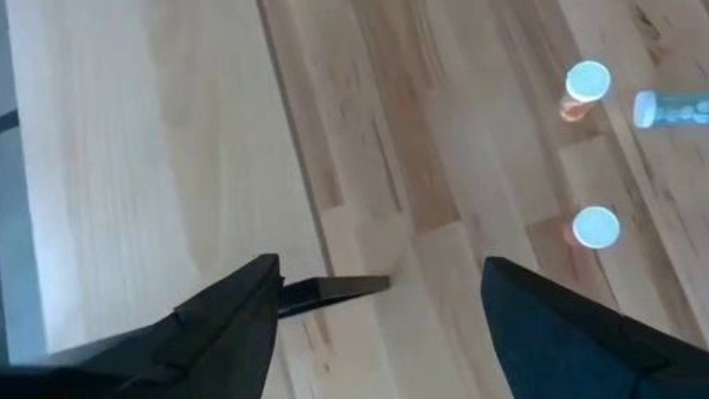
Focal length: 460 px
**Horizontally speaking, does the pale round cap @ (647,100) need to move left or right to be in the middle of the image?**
left

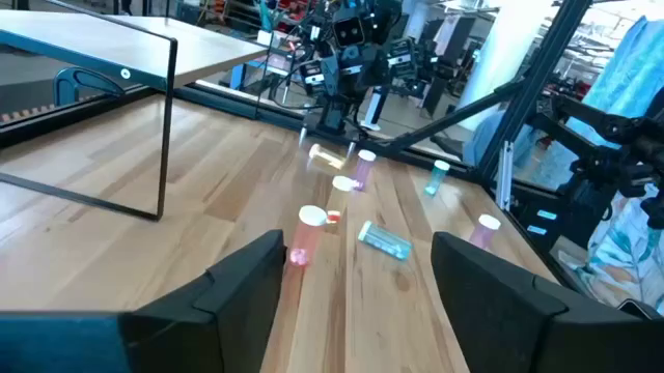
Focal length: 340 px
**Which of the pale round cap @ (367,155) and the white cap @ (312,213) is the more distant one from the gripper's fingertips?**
pale round cap

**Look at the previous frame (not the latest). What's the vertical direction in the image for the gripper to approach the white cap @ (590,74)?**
up

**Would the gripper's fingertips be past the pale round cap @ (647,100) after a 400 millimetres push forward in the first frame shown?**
yes

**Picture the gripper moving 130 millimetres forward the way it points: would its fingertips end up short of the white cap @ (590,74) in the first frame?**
yes

